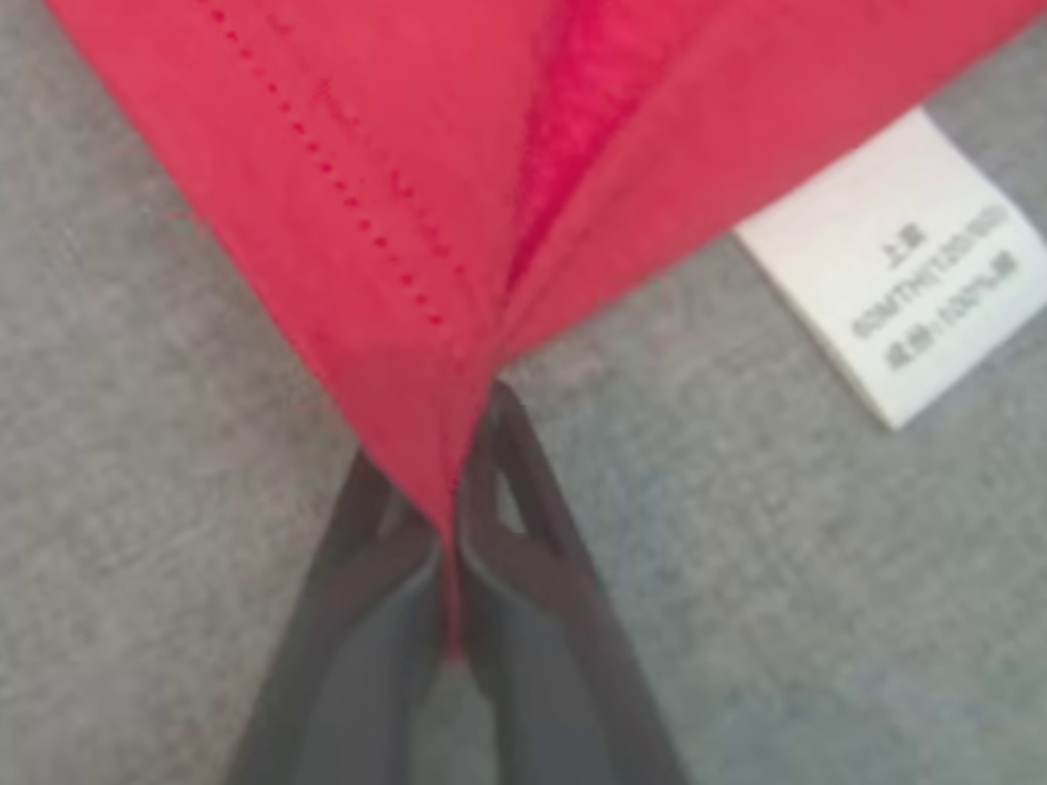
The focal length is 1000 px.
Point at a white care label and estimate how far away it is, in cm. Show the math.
Pixel: (909, 265)
Edges: (833, 165), (984, 359)
Span in pixels = √((984 - 833)² + (359 - 165)²) = 246 px
Real span ≈ 2.6 cm
Distance = focal length × real span / span in pixels = 1000 × 2.6 / 246 = 10.6 cm
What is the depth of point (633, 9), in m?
0.106
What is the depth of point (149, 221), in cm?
10.1
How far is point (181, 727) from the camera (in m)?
0.095
